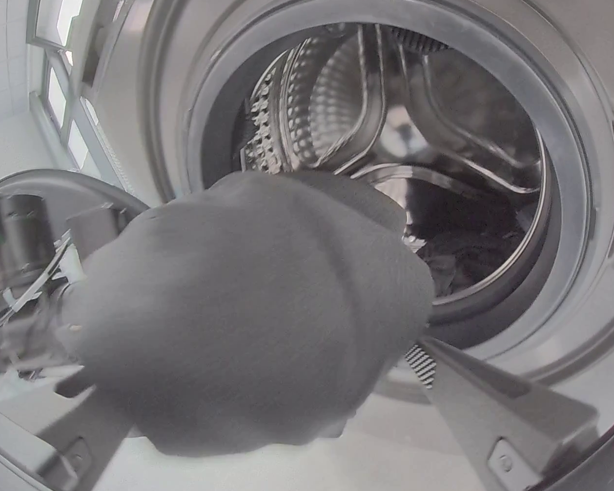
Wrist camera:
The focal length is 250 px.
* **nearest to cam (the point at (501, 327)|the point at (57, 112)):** point at (501, 327)
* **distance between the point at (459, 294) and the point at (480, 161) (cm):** 22.2
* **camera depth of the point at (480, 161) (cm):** 33.4
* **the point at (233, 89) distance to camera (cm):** 15.7
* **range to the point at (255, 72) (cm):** 15.2
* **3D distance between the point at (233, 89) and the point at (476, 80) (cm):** 33.2
